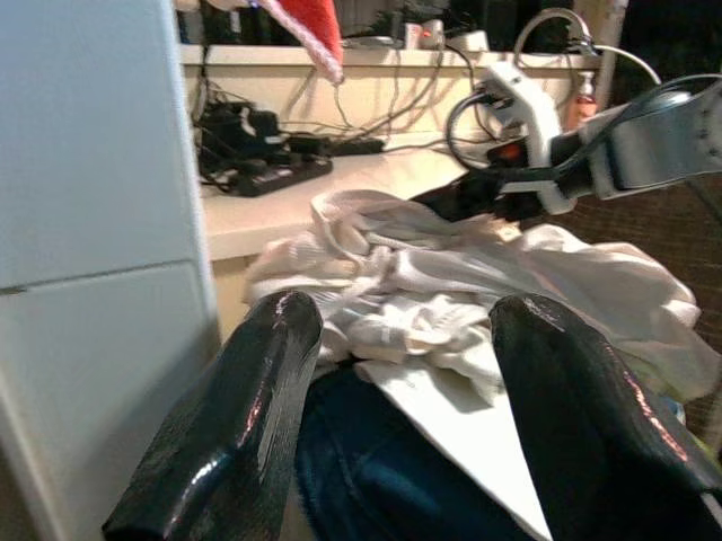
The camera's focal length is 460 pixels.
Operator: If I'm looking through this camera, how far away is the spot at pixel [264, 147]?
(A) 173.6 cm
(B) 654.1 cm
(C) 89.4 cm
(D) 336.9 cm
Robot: (C) 89.4 cm
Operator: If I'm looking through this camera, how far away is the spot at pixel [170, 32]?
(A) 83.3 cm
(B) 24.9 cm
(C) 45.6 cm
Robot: (B) 24.9 cm
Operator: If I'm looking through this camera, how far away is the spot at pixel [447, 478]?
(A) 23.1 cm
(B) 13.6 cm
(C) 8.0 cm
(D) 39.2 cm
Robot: (A) 23.1 cm
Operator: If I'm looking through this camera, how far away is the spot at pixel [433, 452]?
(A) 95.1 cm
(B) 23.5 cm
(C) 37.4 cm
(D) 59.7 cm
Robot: (B) 23.5 cm
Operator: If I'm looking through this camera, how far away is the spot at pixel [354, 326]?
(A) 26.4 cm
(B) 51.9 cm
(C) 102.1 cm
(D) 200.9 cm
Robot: (A) 26.4 cm
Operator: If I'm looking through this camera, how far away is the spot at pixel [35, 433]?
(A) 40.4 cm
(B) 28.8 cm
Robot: (B) 28.8 cm
